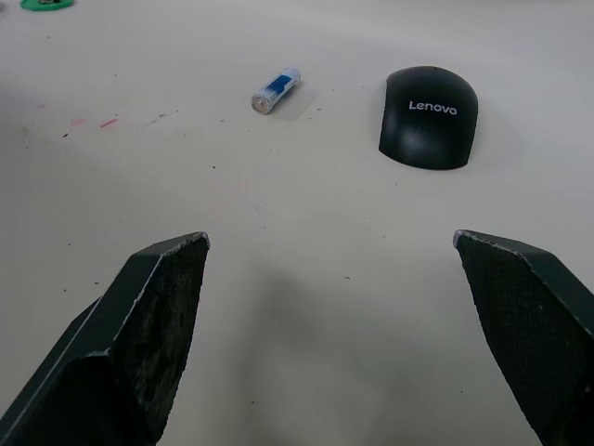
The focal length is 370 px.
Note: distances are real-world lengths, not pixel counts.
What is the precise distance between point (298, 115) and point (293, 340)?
0.152 metres

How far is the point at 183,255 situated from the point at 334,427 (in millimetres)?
71

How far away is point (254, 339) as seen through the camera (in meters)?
0.126

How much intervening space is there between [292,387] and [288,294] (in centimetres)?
3.4

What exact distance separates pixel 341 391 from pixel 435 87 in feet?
0.556

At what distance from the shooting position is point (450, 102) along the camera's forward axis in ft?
0.647

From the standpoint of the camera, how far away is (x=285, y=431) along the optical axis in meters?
0.108

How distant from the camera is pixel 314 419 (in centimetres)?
11.1

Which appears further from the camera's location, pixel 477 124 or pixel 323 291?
pixel 477 124

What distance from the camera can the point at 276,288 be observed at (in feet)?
0.464

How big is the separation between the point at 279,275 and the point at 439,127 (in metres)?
0.116

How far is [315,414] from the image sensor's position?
0.112 meters

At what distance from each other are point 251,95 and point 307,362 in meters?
0.188

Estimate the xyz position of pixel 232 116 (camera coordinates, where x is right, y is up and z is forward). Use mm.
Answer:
(-41, 65, 232)

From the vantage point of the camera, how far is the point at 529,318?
0.070m

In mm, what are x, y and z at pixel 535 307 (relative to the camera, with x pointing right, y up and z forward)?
(45, -17, 68)

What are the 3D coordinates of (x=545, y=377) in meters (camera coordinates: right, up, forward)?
(0.045, -0.029, 0.066)

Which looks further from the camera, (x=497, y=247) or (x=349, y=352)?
(x=349, y=352)

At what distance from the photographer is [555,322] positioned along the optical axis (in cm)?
6.3

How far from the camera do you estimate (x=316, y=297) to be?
0.139 metres

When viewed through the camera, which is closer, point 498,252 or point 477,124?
point 498,252

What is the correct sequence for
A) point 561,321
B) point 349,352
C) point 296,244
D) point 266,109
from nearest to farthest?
point 561,321 < point 349,352 < point 296,244 < point 266,109

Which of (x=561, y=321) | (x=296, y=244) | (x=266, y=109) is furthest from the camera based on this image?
(x=266, y=109)
